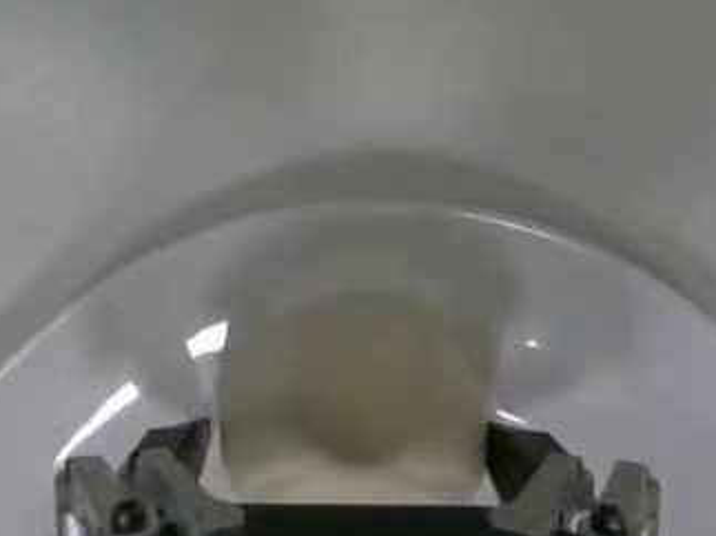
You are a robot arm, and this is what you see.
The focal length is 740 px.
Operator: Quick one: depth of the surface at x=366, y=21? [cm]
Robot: Roughly 26.0 cm
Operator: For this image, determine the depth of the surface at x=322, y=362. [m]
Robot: Roughly 0.237 m
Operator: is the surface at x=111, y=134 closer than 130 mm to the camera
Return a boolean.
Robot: False
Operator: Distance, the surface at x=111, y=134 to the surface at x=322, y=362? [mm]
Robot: Roughly 107 mm
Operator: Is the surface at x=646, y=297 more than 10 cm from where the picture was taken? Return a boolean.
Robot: True
